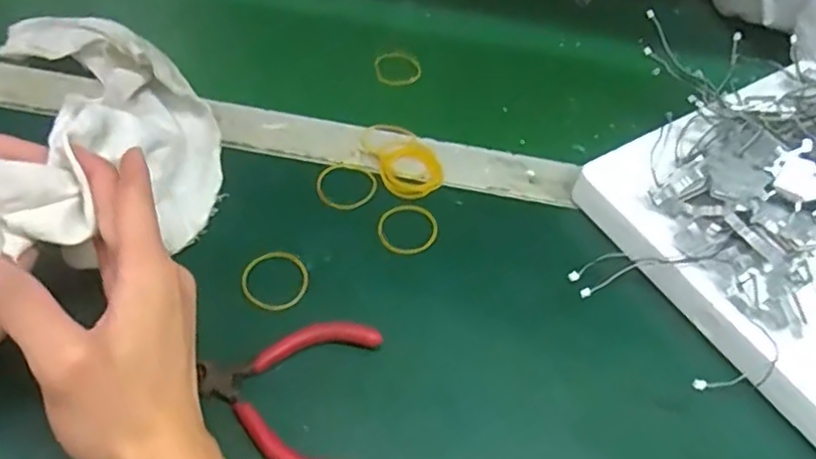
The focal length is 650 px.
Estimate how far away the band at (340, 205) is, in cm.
43.6
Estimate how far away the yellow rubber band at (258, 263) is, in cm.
38.9
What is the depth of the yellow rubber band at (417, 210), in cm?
42.0
